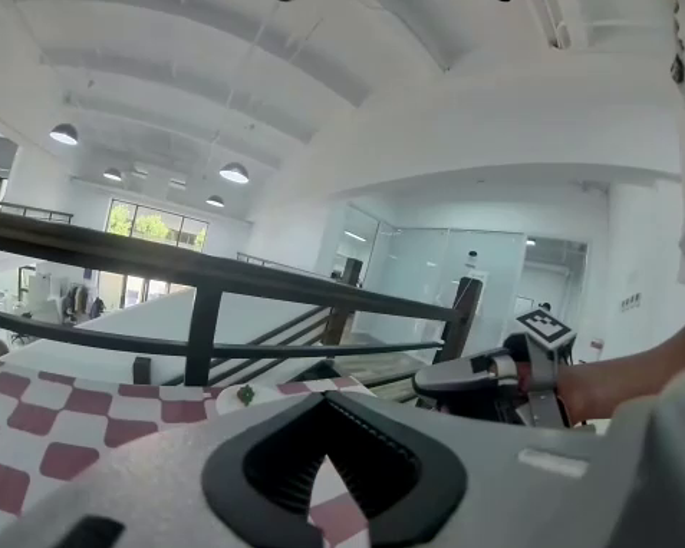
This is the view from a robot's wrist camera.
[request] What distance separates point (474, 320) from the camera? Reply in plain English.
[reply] It's roughly 345 cm from the lens.
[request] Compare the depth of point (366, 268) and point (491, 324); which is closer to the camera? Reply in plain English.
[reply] Point (491, 324) is in front.
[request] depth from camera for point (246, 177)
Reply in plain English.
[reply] It's roughly 355 cm from the lens.
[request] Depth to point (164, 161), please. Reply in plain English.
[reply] It's 436 cm away.
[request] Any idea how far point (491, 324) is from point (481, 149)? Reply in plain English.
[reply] That's roughly 273 cm.
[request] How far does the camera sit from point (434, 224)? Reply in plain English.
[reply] Approximately 432 cm.
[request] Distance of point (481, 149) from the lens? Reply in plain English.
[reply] That's 170 cm.
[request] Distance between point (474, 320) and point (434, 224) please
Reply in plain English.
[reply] My estimate is 203 cm.
